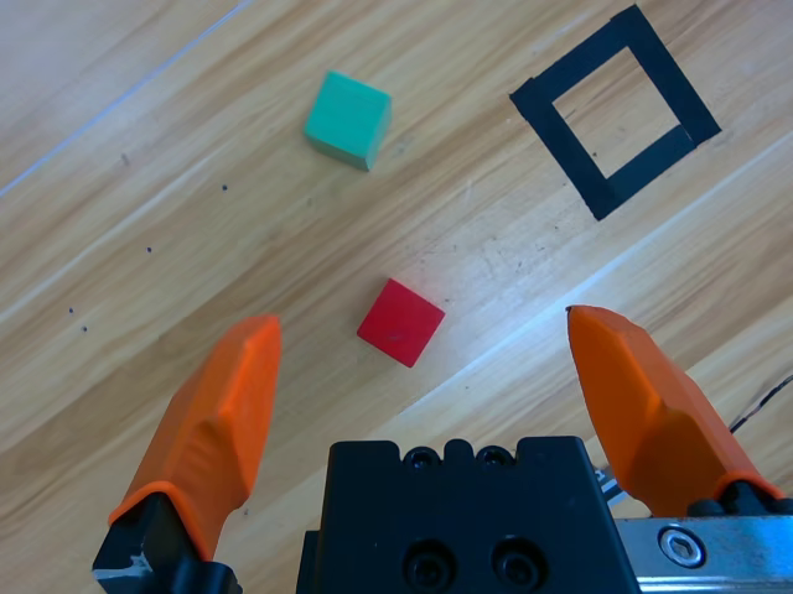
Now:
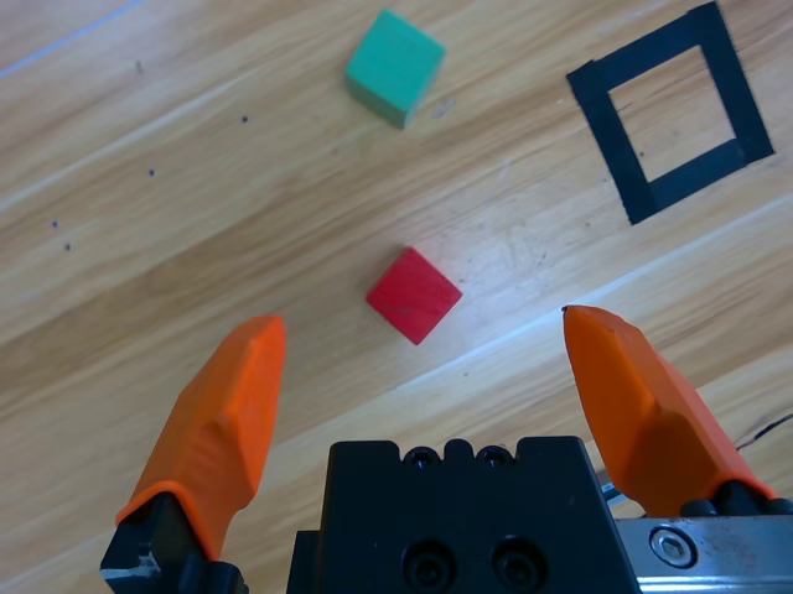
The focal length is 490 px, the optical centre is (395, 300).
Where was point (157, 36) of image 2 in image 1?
[137, 129]
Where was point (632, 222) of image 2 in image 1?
[597, 218]
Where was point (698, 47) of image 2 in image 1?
[627, 48]
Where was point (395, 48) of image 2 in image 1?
[345, 104]
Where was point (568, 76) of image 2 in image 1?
[511, 96]
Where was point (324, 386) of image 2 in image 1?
[335, 420]
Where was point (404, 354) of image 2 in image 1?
[404, 378]
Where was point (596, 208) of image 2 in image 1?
[561, 211]
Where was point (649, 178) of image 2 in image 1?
[606, 175]
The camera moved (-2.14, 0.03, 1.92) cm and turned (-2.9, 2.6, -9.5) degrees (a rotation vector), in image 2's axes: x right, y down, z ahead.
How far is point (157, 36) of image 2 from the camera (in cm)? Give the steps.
Match in image 1: (137, 129)
Lens distortion: small
Without the rotation = (137, 129) rotated by (2.9, -2.6, 9.5) degrees = (138, 52)
Shift in x = 138 - 157 = -19 px
Pixels from centre = 138 - 395 = -257 px
Depth = (focal length * move right - pixels from centre * move ahead) / shift = (490 * (-2.14) - (-257) * 1.92) / (-19) = (-1048.6 - (-493.44)) / (-19) = -555.16 / (-19) = 29.2 cm
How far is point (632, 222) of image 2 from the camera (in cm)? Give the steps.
Match in image 1: (597, 218)
Lens distortion: small
Without the rotation = (597, 218) rotated by (2.9, -2.6, 9.5) degrees = (586, 227)
Shift in x = 586 - 632 = -46 px
Pixels from centre = 586 - 395 = 191 px
Depth = (focal length * move right - pixels from centre * move ahead) / shift = (490 * (-2.14) - 191 * 1.92) / (-46) = (-1048.6 - 366.72) / (-46) = -1415.32 / (-46) = 30.8 cm
